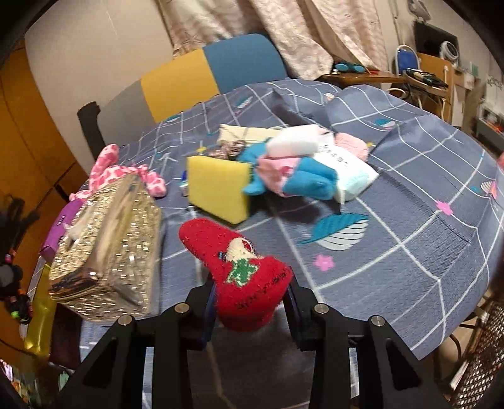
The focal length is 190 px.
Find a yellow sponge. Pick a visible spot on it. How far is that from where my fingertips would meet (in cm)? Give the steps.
Where the fingertips would meet: at (251, 273), depth ≈ 12.9 cm
Yellow sponge: at (216, 182), depth ≈ 23.0 cm
Ahead = object depth − fingertip depth = 23.0 − 12.9 = 10.1 cm
Right of the fingertips ≈ -4.2 cm
Down from the fingertips ≈ -8.2 cm
Straight-line distance = √(ahead² + right² + down²) = √(10.1² + (-4.2)² + (-8.2)²) = 13.7 cm
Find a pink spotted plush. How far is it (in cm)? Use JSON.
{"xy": [105, 170], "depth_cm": 25.4}
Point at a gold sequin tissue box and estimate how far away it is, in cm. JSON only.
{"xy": [104, 274], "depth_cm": 11.8}
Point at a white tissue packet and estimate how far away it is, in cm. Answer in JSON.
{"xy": [356, 175], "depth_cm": 20.3}
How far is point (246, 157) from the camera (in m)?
0.237
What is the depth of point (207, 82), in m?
0.783
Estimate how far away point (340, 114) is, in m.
0.353
